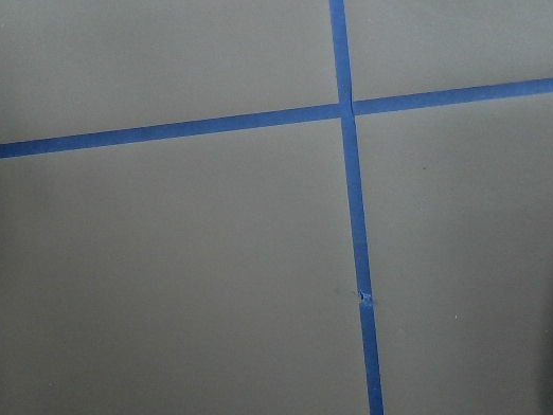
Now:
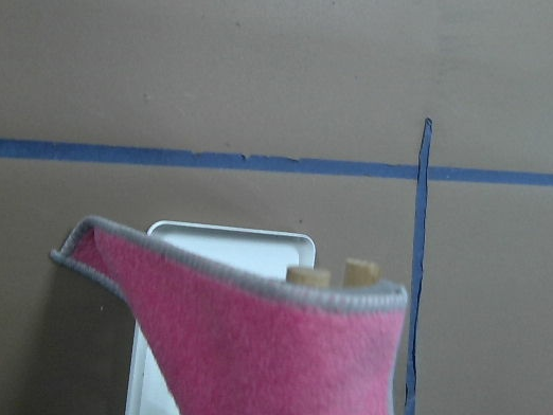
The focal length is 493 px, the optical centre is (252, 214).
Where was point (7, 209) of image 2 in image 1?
[550, 130]
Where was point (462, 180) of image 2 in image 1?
out of view
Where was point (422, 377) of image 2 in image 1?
out of view
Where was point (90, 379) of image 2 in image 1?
out of view
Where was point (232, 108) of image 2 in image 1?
out of view
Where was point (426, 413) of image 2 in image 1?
out of view
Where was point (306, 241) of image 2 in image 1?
out of view
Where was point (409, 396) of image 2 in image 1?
out of view
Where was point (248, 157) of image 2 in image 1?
out of view
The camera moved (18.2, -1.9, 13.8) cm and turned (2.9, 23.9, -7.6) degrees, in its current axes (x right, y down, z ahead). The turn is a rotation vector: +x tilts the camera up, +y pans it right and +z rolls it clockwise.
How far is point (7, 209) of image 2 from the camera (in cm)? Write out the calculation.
In image 1: (550, 130)
Lens distortion: small
With the camera's turn undone = (550, 130) rotated by (-2.9, -23.9, 7.6) degrees = (320, 187)
Disparity in x = 320 - 7 = 313 px
Pixels from centre = 320 - 252 = 68 px
Depth = (focal length * move right - pixels from centre * move ahead) / disparity = (493 * 18.2 - 68 * 13.8) / 313 = (8972.6 - 938.4) / 313 = 8034.2 / 313 = 25.7 cm
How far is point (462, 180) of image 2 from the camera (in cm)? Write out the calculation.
In image 1: out of view, so can't triangulate
Depth by eye: about 36.4 cm
